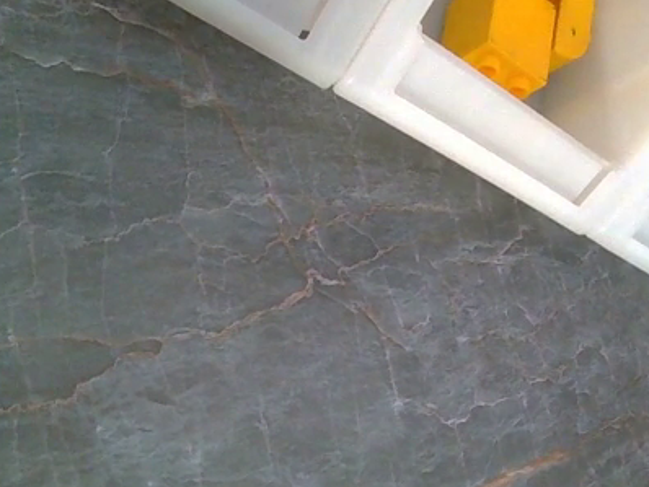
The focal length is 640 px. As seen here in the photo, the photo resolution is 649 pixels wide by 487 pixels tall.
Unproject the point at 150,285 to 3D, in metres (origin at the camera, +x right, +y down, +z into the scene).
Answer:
(-0.049, 0.012, 0.188)

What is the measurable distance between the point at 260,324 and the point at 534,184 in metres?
0.11

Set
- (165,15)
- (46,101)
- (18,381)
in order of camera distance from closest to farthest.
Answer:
(18,381)
(46,101)
(165,15)

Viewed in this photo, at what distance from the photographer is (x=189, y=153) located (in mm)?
204

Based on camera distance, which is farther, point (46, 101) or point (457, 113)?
point (457, 113)

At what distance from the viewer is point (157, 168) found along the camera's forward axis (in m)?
0.20

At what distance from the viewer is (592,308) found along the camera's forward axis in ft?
0.93

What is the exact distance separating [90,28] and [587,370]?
23.1 centimetres

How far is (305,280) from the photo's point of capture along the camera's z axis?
0.699 ft

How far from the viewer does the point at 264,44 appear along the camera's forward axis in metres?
0.19

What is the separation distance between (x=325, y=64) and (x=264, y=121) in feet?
0.11

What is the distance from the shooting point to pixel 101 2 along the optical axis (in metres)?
0.20

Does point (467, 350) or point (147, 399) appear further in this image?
point (467, 350)

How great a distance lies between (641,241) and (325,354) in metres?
0.14

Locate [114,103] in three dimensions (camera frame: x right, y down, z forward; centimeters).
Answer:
(-6.0, -4.0, 19.6)

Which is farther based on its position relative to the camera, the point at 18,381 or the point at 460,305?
the point at 460,305

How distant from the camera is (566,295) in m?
0.28

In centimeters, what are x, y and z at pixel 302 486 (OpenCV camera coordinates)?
(-0.7, 7.6, 19.5)

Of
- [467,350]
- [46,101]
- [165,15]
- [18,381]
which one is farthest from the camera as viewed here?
[467,350]

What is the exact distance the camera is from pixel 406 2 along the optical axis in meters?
0.19

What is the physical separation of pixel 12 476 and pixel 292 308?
90mm

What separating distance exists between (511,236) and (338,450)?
4.71 inches

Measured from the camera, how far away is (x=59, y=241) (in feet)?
0.59
